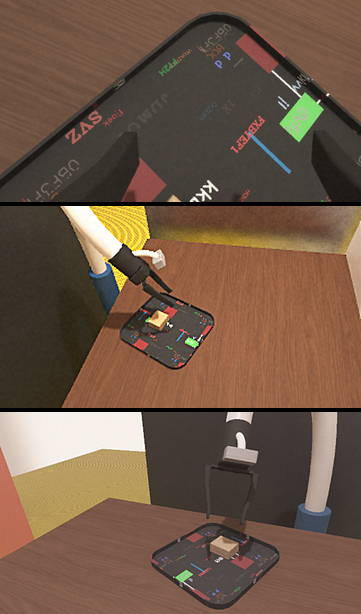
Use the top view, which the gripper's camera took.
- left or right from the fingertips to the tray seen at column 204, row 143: Left
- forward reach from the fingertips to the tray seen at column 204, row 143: 10 centimetres
